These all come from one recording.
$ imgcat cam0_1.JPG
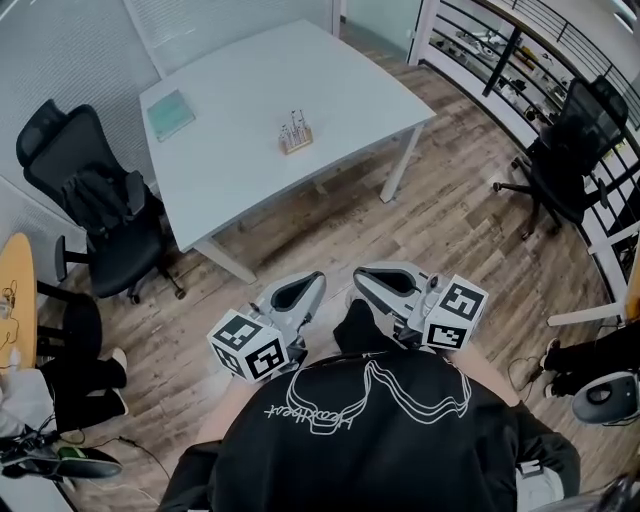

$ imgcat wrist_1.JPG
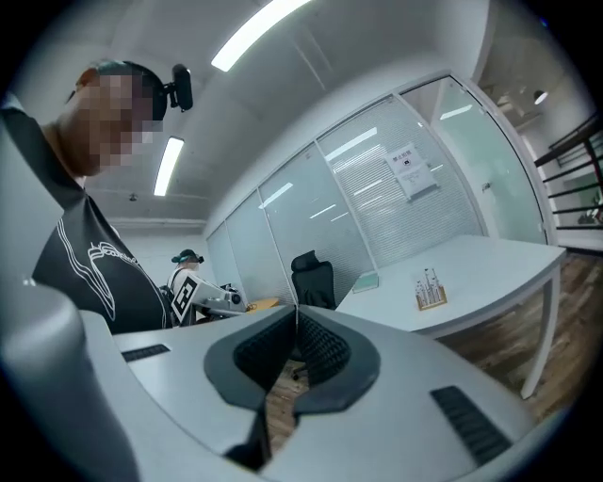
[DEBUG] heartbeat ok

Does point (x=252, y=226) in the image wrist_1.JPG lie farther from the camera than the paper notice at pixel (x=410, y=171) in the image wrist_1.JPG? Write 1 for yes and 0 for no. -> 1
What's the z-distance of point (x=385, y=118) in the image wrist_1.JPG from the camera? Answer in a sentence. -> Its depth is about 111 centimetres.
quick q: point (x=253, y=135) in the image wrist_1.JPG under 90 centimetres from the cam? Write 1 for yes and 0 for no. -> 0
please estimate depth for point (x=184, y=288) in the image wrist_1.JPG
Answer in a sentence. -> Point (x=184, y=288) in the image wrist_1.JPG sits about 18 centimetres away.
